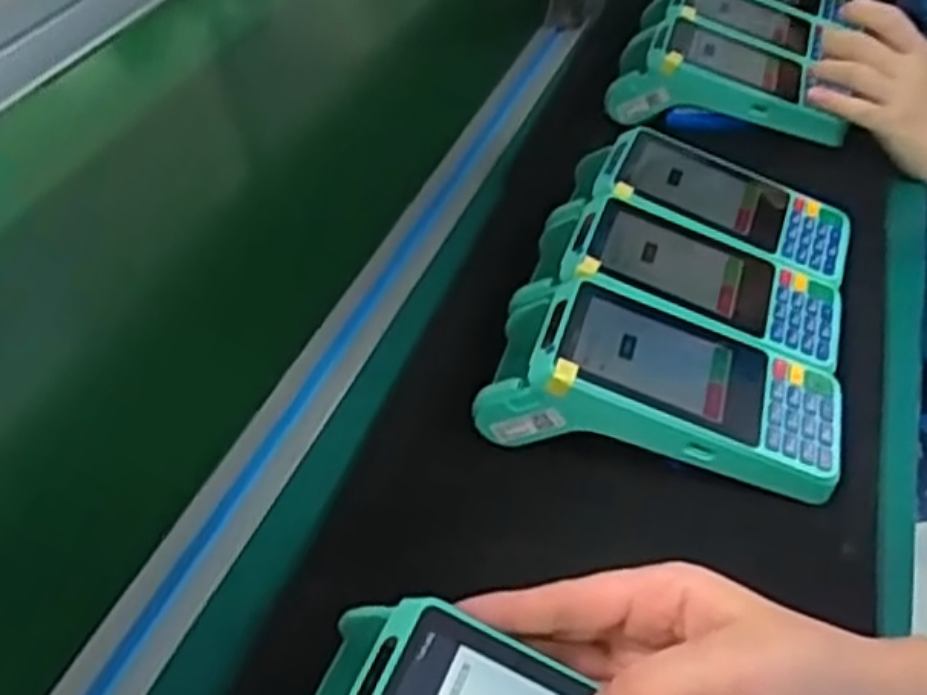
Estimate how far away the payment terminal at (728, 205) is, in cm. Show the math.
Edges: (580, 161), (847, 249)
Real size ≈ 17.3 cm
Size in the image = √((847 - 580)² + (249 - 161)²) = 281 px
Focal length ≈ 950 px
Distance = focal length · real size / size in the image = 950 · 17.3 / 281 = 58.5 cm
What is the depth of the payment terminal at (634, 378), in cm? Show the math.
Edges: (475, 396), (839, 465)
Real size ≈ 18.4 cm
Size in the image = √((839 - 475)² + (465 - 396)²) = 370 px
Distance = focal length · real size / size in the image = 950 · 18.4 / 370 = 47.2 cm
